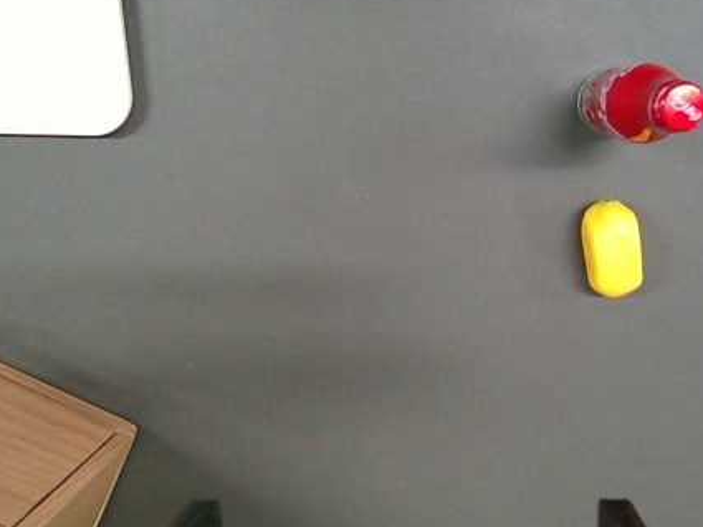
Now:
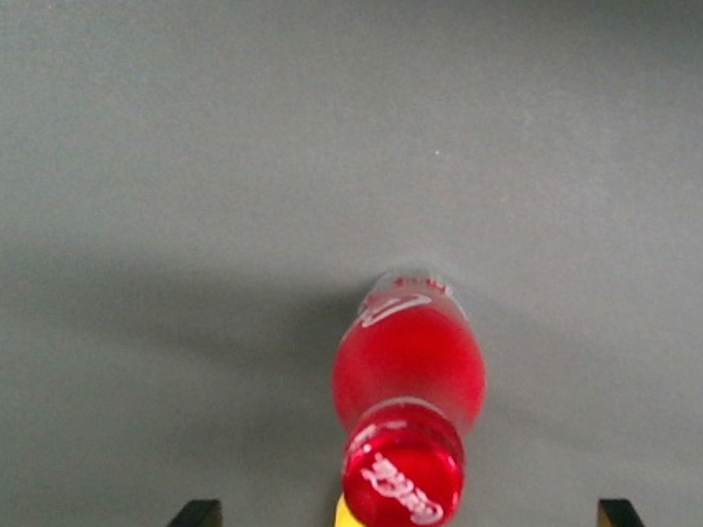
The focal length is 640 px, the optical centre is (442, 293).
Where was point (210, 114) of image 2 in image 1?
[474, 1]
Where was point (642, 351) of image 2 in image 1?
out of view
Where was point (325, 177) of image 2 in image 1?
[545, 26]
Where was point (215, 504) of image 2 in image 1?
on the gripper
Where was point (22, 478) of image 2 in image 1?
[393, 242]
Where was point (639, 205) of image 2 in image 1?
out of view
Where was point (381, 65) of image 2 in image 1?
out of view
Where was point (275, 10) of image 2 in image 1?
out of view
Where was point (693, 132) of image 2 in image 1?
out of view
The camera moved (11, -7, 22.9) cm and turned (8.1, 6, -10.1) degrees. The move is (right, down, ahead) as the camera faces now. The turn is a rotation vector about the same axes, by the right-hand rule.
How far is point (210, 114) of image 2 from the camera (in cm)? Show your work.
Match in image 1: (474, 1)
Lens distortion: small
Without the rotation = (474, 1) rotated by (-8.1, -6, 10.1) degrees = (448, 108)
Disparity in x = 448 − 210 = 238 px
Pixels from centre = 448 − 442 = 6 px
Depth = (focal length × move right − pixels from centre × move ahead) / disparity = (640 × 11 − 6 × 22.9) / 238 = (7040 − 137.4) / 238 = 6902.6 / 238 = 29.0 cm
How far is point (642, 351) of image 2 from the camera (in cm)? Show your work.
Match in image 1: out of view, so can't triangulate
Depth by eye ≈ 31.8 cm
